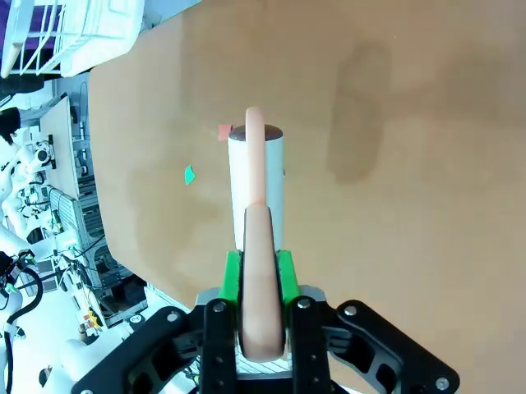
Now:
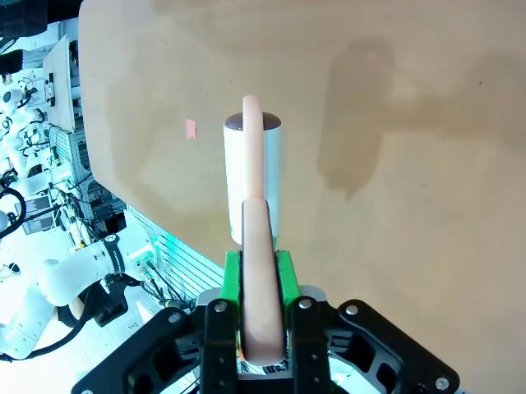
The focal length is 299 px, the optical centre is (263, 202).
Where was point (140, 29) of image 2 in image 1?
[172, 115]
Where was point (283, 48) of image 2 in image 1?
[356, 163]
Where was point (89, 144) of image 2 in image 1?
[106, 222]
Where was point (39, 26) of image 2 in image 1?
[36, 83]
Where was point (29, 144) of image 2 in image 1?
[27, 204]
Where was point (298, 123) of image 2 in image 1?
[372, 238]
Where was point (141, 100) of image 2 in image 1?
[177, 191]
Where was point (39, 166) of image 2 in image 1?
[40, 228]
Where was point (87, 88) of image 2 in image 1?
[103, 165]
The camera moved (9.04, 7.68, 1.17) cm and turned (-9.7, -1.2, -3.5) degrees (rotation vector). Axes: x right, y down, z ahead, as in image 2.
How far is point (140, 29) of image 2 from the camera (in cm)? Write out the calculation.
In image 1: (172, 115)
Lens distortion: too large to triangulate
Estimated depth ≈ 46.1 cm
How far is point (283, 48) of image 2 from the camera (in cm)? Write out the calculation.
In image 1: (356, 163)
Lens distortion: too large to triangulate
Estimated depth ≈ 28.9 cm
